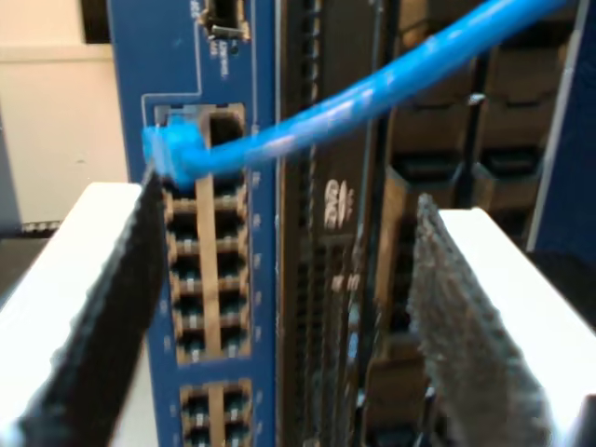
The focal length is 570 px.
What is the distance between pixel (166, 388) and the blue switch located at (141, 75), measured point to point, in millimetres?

113

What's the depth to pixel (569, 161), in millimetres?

179

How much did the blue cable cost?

I can't tell from the photo.

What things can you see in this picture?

There is a blue panel with rows of ports, a bright blue cable, dark rack equipment beside it, and two dark gripper fingers with white parts.

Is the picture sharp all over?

No, it is rather blurry, especially the gripper fingers near the camera.

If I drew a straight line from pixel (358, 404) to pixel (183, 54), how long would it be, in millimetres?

138

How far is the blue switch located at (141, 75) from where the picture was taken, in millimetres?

159

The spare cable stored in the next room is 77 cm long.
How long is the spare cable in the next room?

77 cm

